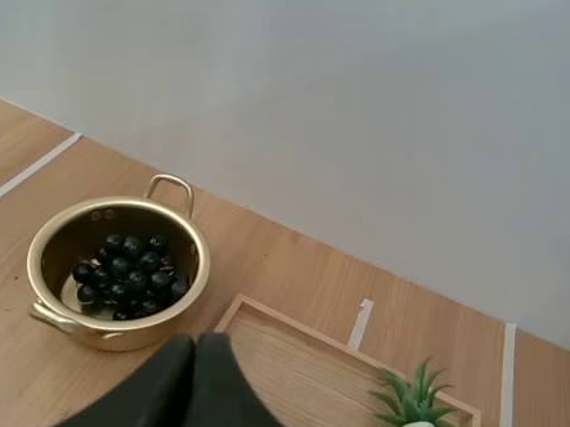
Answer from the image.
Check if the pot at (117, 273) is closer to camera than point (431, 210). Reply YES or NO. YES.
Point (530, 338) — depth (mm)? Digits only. 588
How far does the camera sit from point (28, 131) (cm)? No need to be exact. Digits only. 67
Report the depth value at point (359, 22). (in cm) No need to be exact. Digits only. 46
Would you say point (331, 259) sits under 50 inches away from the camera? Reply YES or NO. YES.
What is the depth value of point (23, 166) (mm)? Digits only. 616
